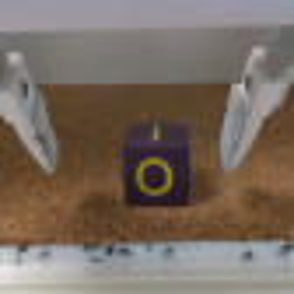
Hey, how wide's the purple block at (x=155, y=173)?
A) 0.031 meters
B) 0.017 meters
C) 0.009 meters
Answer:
A) 0.031 meters
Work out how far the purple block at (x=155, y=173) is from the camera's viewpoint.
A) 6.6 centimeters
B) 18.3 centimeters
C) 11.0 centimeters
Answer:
B) 18.3 centimeters
